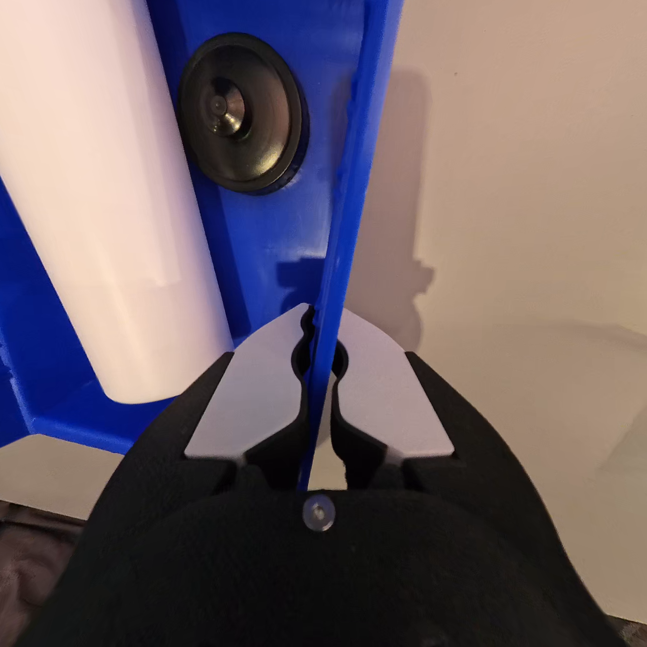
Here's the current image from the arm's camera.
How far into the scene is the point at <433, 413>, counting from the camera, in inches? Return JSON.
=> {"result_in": 2.9}
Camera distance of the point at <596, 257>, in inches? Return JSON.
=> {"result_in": 6.0}
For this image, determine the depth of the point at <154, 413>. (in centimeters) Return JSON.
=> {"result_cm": 19.0}
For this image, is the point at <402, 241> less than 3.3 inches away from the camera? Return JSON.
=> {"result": false}
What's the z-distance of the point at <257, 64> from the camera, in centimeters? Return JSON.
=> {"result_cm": 11.8}
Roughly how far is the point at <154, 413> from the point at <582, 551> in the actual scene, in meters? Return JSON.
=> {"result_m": 0.381}
